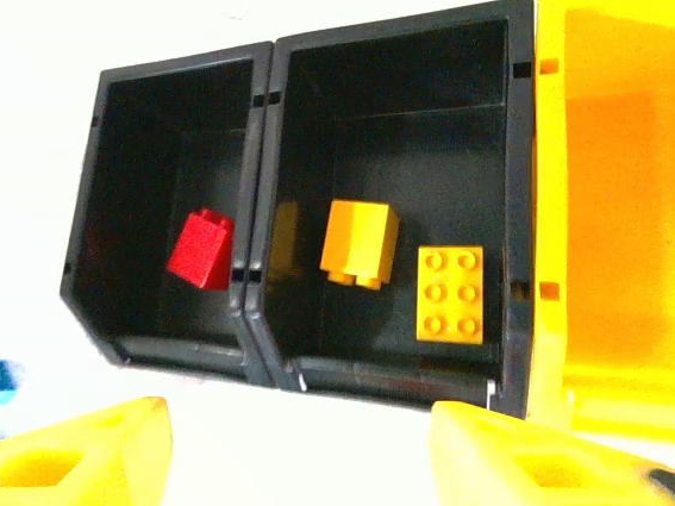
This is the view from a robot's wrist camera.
Q: How far does the hand need to go straight ahead to be even with the yellow bin @ (613,192)? Reply in plain English.
A: In the pointing direction, the distance still to close between the jaws and the yellow bin @ (613,192) is 15.3 centimeters.
